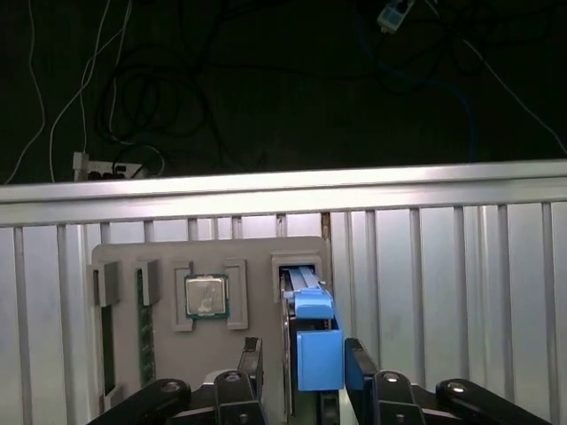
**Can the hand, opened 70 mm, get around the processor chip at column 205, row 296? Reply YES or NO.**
YES

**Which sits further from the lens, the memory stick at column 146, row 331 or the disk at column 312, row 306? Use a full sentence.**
Seen from the camera, of the disk at column 312, row 306 and the memory stick at column 146, row 331 the further one is the memory stick.

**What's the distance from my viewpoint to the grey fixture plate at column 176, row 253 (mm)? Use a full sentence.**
Along the camera's viewing axis, the grey fixture plate at column 176, row 253 is 304 mm out.

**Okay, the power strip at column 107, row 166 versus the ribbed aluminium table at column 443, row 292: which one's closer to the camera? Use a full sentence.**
For the power strip at column 107, row 166 versus the ribbed aluminium table at column 443, row 292, closer to the camera is the ribbed aluminium table.

